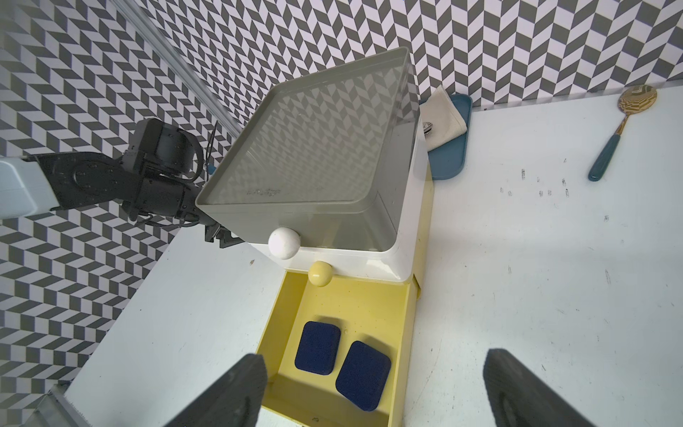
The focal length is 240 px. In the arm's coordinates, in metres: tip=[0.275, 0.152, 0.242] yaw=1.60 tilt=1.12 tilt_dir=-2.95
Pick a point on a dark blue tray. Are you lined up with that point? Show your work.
Dark blue tray: pixel (446, 156)
Going straight down, the gripper lands at: (427, 393)
Gap right in the image ~ 0.091 m
Gap up in the image ~ 0.334 m
Image right, in the arm's axes = (cos(yaw), sin(yaw)) = (cos(1.60), sin(1.60)) = (-0.029, 1.000)
Image up, in the arm's axes = (-sin(yaw), cos(yaw)) = (-1.000, -0.029)
Move = gap right * image right + gap up * image up = 0.091 * (-0.029, 1.000) + 0.334 * (-1.000, -0.029) = (-0.337, 0.081) m
Target = tip + move = (0.275, 0.152) + (-0.337, 0.081) = (-0.062, 0.233) m
Length of the move = sqrt((-0.337)**2 + 0.081**2) = 0.347 m
Lined up (within 0.02 m)? 0.347 >= 0.02, so no
